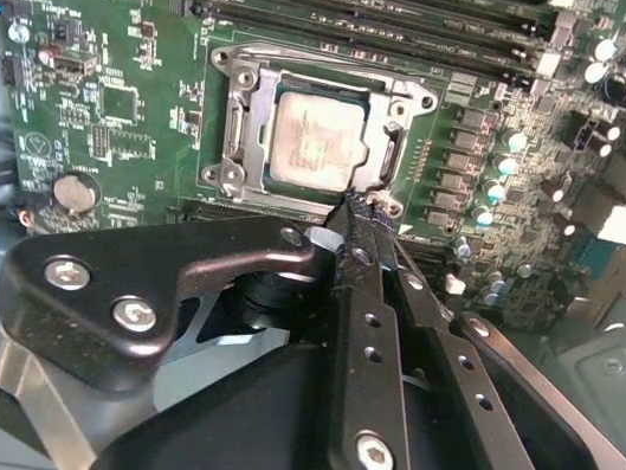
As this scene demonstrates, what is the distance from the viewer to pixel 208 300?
0.309 feet

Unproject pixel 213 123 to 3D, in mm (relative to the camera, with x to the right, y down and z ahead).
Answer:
(-47, -52, 224)

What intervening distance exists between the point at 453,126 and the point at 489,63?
0.100 ft

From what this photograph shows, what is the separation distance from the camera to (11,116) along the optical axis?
8.92 inches

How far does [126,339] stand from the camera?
0.213 ft

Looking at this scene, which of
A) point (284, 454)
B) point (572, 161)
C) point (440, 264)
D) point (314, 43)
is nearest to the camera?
point (284, 454)

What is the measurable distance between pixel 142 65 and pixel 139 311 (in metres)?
0.175

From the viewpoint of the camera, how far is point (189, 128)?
0.740 ft

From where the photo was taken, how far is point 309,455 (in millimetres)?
65

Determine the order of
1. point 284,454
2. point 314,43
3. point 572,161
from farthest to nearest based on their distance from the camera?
point 572,161, point 314,43, point 284,454

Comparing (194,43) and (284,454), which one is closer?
(284,454)

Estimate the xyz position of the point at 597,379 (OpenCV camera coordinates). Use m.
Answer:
(0.127, 0.065, 0.204)

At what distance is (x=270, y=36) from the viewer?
20.3 centimetres

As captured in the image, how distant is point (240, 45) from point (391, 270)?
0.132 metres

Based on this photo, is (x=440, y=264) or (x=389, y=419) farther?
(x=440, y=264)

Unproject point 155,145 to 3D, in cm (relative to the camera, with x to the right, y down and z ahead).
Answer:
(-7.6, -4.3, 23.0)

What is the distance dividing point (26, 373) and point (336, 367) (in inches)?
1.83

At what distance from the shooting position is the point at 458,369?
0.086 metres

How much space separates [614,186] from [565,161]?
0.025 meters

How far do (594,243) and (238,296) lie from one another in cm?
21.0

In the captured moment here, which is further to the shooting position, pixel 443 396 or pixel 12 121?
pixel 12 121

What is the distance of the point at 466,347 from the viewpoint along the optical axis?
0.317 feet

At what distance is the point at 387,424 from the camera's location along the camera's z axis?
6.6 centimetres
